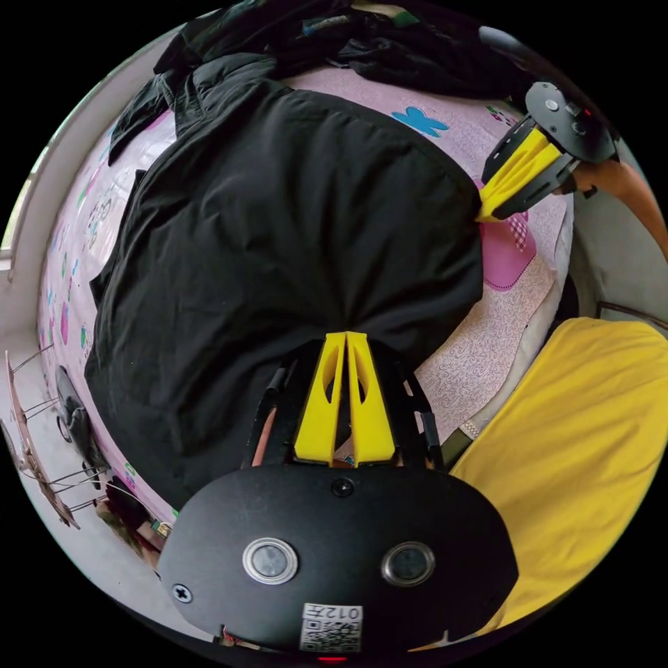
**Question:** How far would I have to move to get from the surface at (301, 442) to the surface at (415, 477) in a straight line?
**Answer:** It's about 40 millimetres.

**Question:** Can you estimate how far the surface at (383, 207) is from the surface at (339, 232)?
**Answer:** Around 51 millimetres, point to point.

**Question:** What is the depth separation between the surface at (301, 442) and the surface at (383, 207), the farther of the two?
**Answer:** Around 95 millimetres, I think.

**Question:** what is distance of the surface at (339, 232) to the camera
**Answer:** Roughly 163 millimetres from the viewpoint.

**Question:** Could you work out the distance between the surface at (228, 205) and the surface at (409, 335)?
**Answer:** About 223 millimetres, straight-line.

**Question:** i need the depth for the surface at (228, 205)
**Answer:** Roughly 154 millimetres.

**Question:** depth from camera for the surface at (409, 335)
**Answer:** Roughly 176 millimetres.

